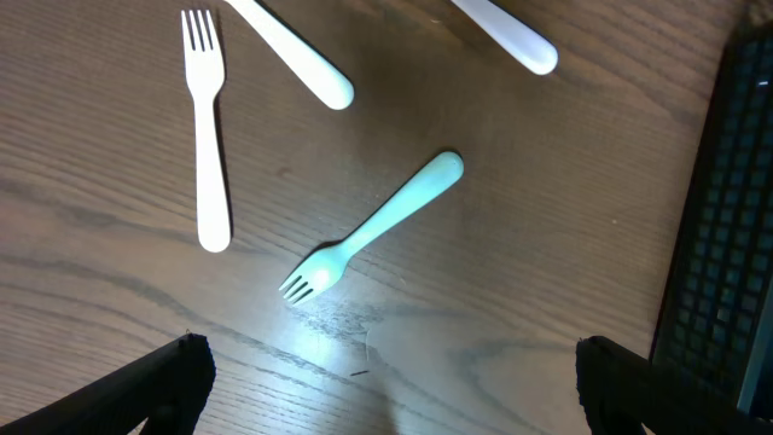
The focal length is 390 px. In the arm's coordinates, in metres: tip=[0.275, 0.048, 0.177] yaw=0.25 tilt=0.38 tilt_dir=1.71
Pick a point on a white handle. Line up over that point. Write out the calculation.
White handle: pixel (312, 68)
Going straight down, the gripper lands at: (376, 245)
Error right in the picture ~ -0.045 m
Error up in the picture ~ 0.123 m
Picture right, in the arm's axes = (cos(yaw), sin(yaw)) = (cos(0.25), sin(0.25)) = (0.969, 0.247)
Picture up, in the arm's axes = (-sin(yaw), cos(yaw)) = (-0.247, 0.969)
Move = error right * picture right + error up * picture up = -0.045 * (0.969, 0.247) + 0.123 * (-0.247, 0.969) = (-0.074, 0.108) m
Target = tip + move = (0.275, 0.048) + (-0.074, 0.108) = (0.201, 0.156) m
Length of the move = sqrt((-0.074)**2 + 0.108**2) = 0.131 m
Already lined up (within 0.02 m)? 0.131 >= 0.02, so no
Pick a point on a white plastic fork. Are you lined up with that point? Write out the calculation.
White plastic fork: pixel (318, 273)
Going straight down, the gripper lands at: (376, 245)
Error right in the picture ~ -0.041 m
Error up in the picture ~ -0.018 m
Picture right, in the arm's axes = (cos(yaw), sin(yaw)) = (cos(0.25), sin(0.25)) = (0.969, 0.247)
Picture up, in the arm's axes = (-sin(yaw), cos(yaw)) = (-0.247, 0.969)
Move = error right * picture right + error up * picture up = -0.041 * (0.969, 0.247) + (-0.018) * (-0.247, 0.969) = (-0.035, -0.028) m
Target = tip + move = (0.275, 0.048) + (-0.035, -0.028) = (0.240, 0.020) m
Length of the move = sqrt((-0.035)**2 + (-0.028)**2) = 0.045 m
Lined up (within 0.02 m)? 0.045 >= 0.02, so no
